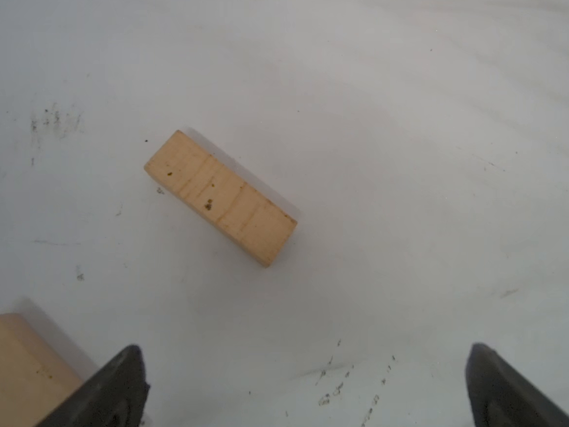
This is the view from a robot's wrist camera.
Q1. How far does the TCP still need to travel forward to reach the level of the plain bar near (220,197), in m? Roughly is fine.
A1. 0.08 meters

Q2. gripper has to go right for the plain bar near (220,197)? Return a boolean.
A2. false

